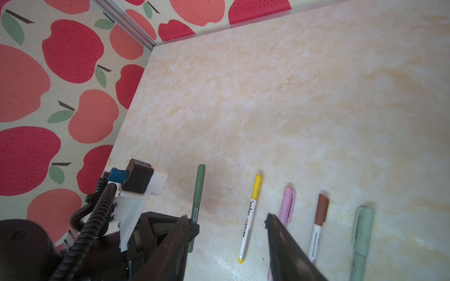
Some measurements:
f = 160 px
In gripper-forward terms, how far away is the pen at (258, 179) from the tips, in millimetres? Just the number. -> 161
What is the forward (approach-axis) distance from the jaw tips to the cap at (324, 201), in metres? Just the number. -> 0.105
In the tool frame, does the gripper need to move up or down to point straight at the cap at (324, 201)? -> down
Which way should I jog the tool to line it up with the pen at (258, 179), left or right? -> right
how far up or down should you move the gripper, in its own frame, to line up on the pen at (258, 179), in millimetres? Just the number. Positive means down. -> 113
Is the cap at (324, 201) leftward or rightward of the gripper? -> right
